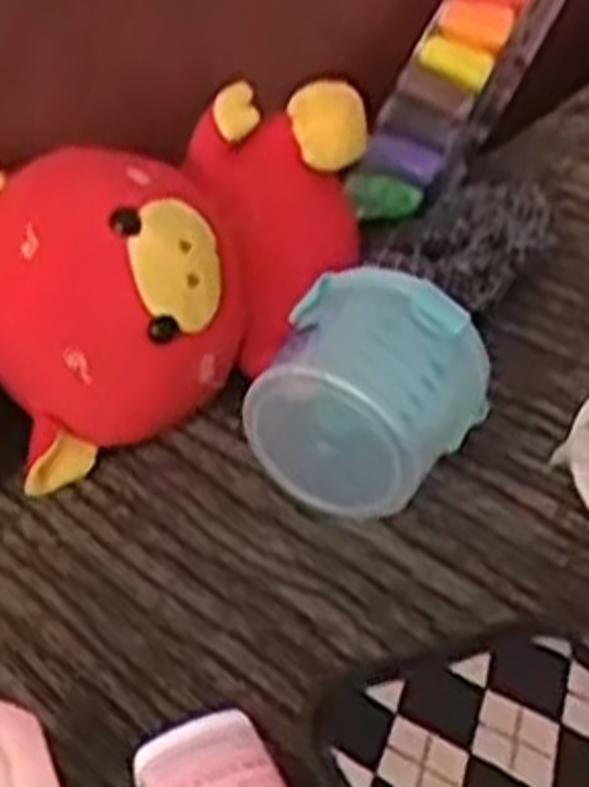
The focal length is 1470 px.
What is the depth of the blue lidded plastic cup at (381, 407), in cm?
71.6
